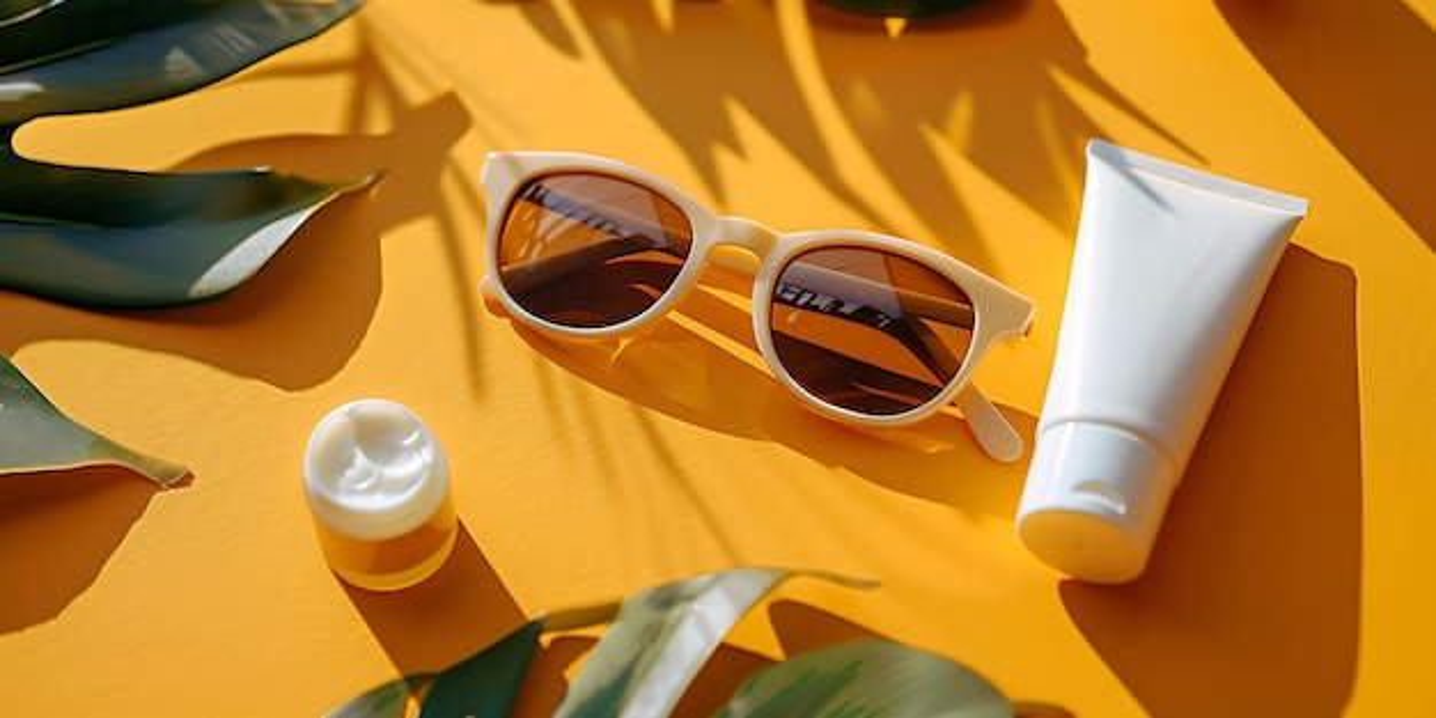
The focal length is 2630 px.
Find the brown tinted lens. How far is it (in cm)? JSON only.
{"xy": [868, 329], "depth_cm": 69.4}
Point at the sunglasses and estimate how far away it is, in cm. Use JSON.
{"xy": [801, 290], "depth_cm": 69.6}
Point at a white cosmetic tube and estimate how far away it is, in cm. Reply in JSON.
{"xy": [1141, 352], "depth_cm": 66.3}
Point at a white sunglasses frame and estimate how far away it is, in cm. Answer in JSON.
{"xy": [774, 258], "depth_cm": 69.8}
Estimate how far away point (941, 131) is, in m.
0.75
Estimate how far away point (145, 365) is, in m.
0.69
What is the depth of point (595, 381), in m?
0.70
